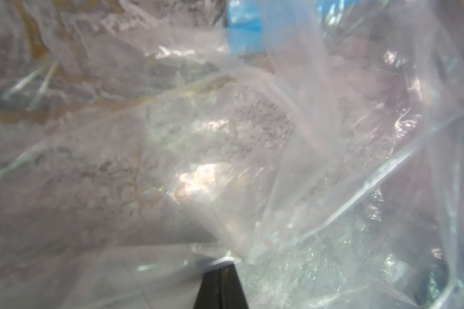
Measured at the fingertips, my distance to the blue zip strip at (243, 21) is 9 cm.
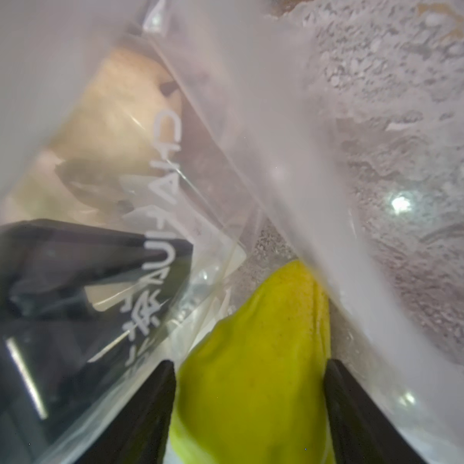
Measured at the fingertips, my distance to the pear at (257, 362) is 1 cm.
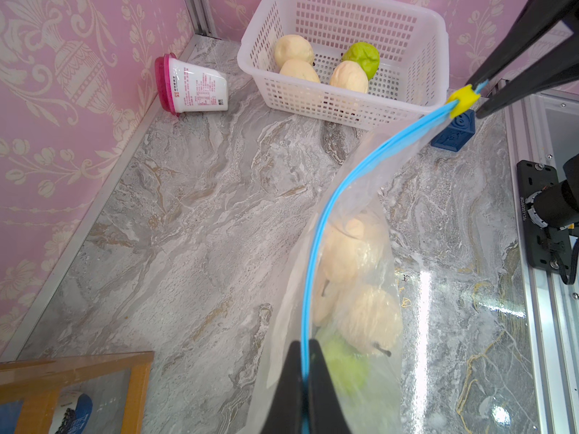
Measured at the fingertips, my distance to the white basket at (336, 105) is 41 cm.
